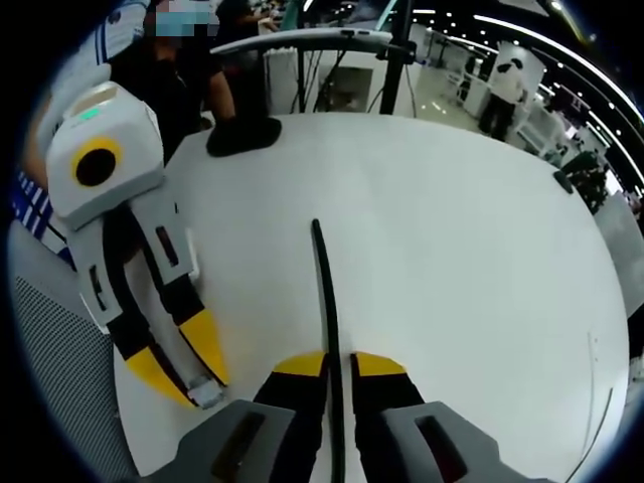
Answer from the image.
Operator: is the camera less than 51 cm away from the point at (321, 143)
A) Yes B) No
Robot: A
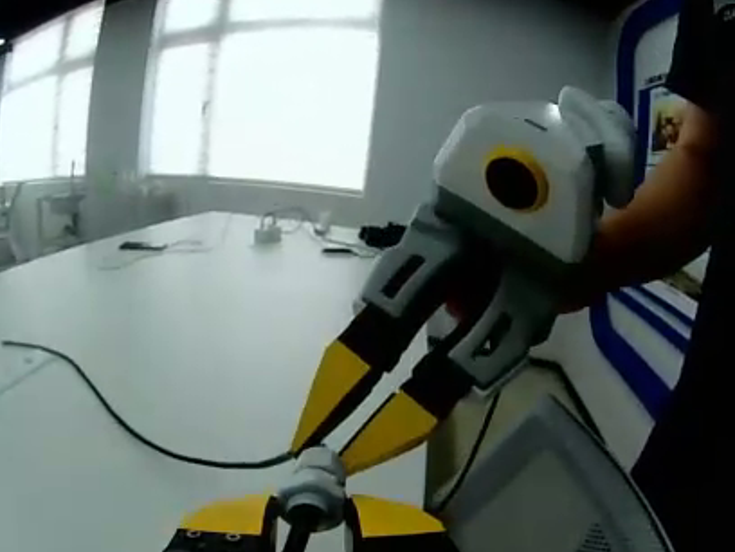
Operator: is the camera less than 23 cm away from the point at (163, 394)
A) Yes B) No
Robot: B
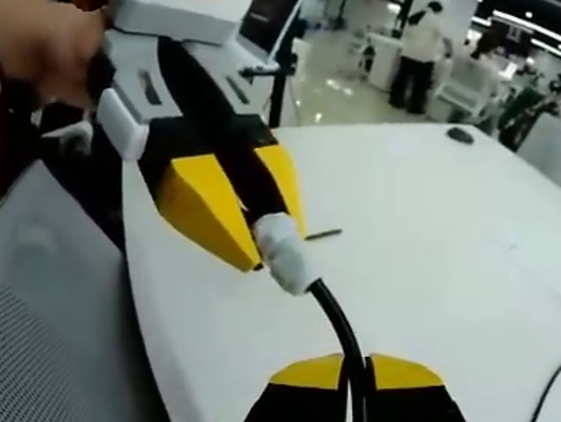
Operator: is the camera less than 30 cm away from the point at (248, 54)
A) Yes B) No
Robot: B
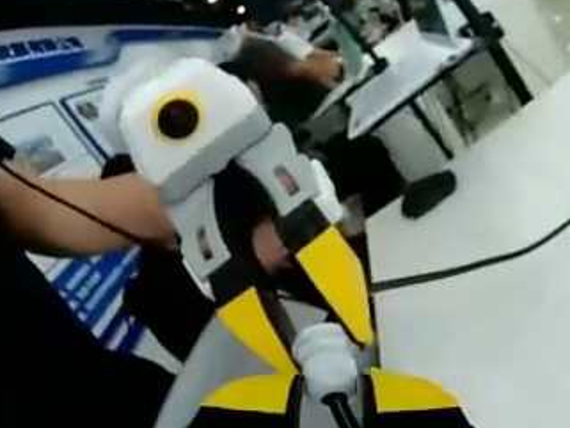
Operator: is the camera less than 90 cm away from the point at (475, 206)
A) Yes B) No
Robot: A
